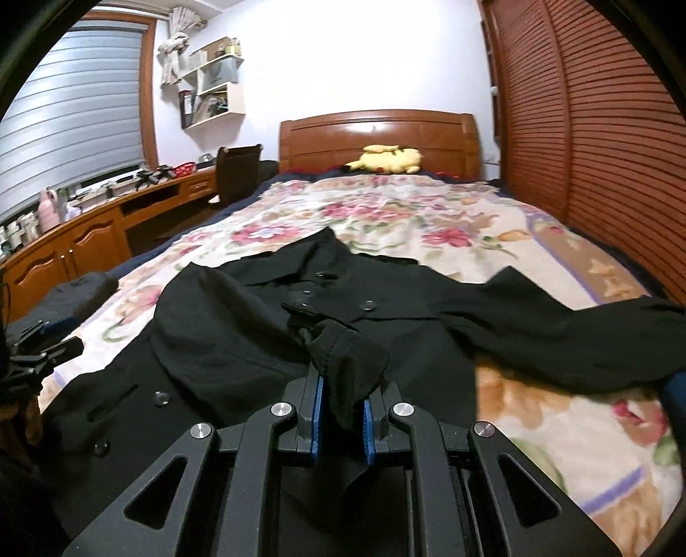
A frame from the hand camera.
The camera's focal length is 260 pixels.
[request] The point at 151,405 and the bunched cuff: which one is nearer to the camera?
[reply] the bunched cuff
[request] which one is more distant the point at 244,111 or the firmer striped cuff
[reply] firmer striped cuff not visible
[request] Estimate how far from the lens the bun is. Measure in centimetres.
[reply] no bun visible
